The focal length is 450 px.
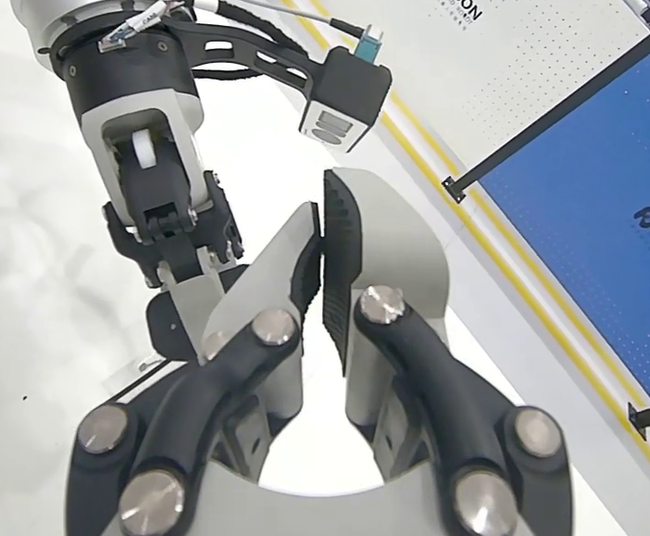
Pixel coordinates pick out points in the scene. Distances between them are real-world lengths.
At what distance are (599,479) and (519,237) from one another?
986 mm

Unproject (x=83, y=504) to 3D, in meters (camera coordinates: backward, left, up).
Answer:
(-0.071, 0.034, -0.033)

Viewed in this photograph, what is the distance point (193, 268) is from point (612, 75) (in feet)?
5.664

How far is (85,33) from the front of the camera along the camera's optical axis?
184 millimetres

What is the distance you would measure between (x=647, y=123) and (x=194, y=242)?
1.774 m

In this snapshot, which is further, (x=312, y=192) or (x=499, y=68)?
(x=499, y=68)

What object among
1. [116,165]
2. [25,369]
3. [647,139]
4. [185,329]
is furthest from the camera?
[647,139]

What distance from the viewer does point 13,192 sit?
0.319 metres

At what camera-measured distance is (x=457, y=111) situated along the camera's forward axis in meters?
1.736

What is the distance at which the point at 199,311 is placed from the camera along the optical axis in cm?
22.7

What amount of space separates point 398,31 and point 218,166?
5.117 feet

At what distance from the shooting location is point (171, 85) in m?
0.196

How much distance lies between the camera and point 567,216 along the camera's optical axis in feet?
5.736

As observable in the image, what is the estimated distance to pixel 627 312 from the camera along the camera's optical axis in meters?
1.846

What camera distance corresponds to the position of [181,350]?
23.6 centimetres

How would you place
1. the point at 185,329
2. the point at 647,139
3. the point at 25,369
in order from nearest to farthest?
the point at 185,329 < the point at 25,369 < the point at 647,139

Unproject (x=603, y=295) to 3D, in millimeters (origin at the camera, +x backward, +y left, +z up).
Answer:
(-1854, -1141, -132)

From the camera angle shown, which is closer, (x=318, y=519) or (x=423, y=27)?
(x=318, y=519)

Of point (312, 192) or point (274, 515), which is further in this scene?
point (312, 192)

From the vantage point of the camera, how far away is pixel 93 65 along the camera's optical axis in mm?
187

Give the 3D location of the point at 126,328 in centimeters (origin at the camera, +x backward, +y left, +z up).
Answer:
(-33.3, 13.8, -4.3)

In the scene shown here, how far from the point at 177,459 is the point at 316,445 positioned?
13.31 inches

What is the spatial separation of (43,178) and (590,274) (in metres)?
1.984
